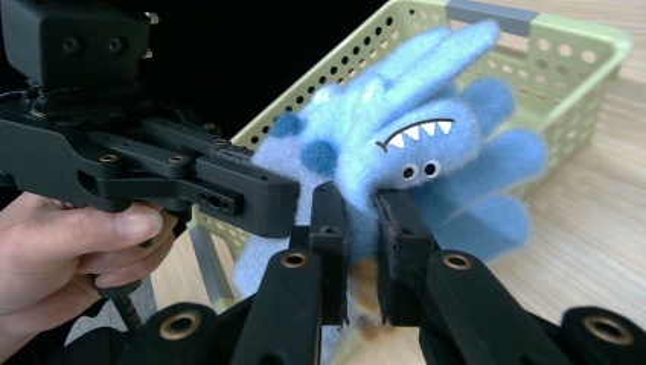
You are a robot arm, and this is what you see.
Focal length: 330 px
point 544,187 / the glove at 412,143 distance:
0.212 meters
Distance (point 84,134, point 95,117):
0.014 meters
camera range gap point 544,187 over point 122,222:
0.105 meters
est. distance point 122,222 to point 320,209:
0.100 meters
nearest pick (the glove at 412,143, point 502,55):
The glove at 412,143
